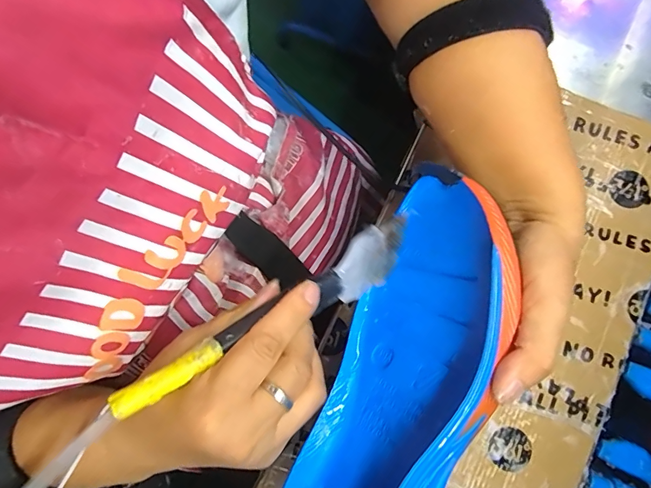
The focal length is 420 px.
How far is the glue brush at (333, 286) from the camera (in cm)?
21.8
